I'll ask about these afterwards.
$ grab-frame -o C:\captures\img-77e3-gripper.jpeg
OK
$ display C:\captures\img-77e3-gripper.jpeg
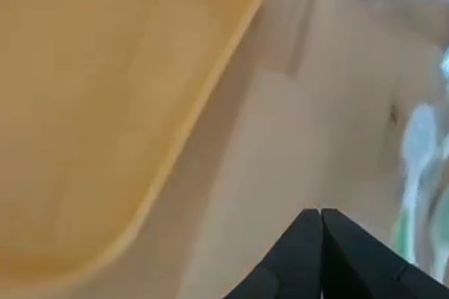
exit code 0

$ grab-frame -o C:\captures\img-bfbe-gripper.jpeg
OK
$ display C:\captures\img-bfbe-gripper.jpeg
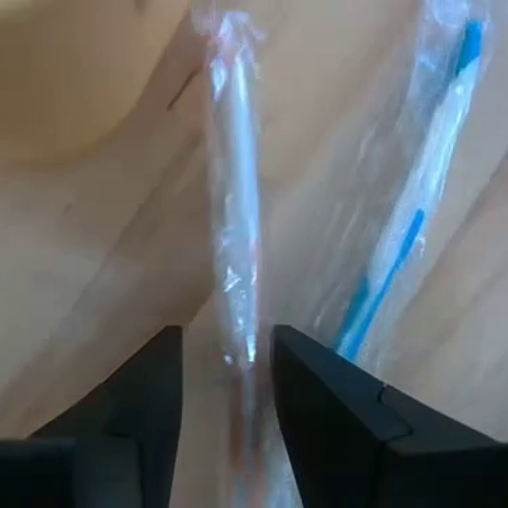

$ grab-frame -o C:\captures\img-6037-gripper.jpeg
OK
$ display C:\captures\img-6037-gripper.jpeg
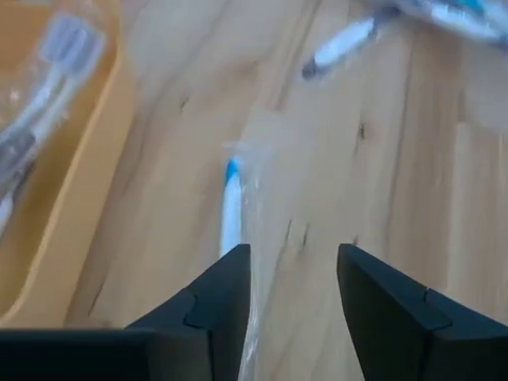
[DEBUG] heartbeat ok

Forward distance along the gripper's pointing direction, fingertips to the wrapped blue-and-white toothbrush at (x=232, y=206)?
about 0.085 metres
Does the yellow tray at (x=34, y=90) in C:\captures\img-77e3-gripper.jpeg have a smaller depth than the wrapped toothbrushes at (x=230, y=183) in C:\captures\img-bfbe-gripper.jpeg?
no
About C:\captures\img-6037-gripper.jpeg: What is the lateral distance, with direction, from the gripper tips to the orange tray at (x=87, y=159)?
left by 0.094 metres
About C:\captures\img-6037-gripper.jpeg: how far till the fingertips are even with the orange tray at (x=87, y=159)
about 0.057 metres
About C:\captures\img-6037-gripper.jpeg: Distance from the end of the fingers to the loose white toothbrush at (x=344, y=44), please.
about 0.195 metres
